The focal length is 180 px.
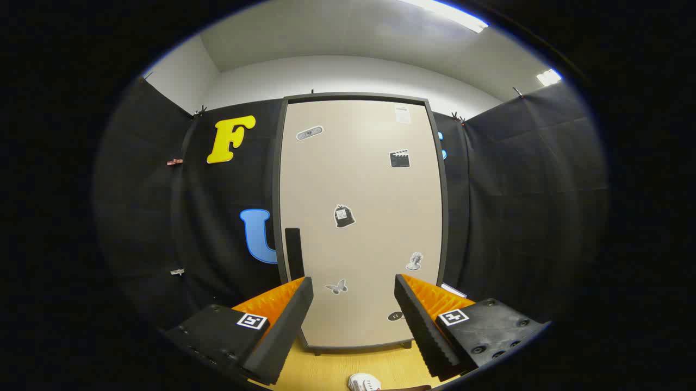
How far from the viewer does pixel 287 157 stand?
34.5 cm

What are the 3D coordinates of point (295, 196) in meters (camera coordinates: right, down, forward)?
(-0.113, -0.015, 0.341)

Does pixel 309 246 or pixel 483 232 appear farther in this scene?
pixel 483 232

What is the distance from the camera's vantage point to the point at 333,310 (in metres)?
0.33

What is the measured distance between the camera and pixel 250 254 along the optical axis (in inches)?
28.22

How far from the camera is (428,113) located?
0.36 m

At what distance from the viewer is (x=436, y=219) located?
0.34m

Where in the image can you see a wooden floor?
(331,370)

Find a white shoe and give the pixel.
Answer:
(362, 382)

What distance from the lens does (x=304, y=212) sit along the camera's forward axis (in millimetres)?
340

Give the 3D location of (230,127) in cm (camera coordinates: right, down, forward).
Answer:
(-65.9, -46.7, 70.9)

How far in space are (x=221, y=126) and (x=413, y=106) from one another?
3.166 ft

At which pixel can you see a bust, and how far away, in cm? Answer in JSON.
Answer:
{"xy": [415, 260], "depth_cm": 34.1}

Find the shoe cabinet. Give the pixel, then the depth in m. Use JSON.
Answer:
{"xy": [361, 217], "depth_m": 0.341}

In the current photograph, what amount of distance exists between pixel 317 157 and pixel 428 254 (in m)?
0.33

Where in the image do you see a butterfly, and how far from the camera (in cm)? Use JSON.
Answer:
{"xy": [335, 288], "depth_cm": 33.5}

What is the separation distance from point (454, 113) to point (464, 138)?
0.915 feet

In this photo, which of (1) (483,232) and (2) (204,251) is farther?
(1) (483,232)

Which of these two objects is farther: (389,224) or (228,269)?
(228,269)

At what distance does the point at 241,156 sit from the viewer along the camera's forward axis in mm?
725

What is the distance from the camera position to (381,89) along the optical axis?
934mm

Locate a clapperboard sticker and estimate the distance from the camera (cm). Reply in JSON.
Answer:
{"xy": [399, 158], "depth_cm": 34.7}

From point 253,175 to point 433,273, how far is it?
82.9 cm
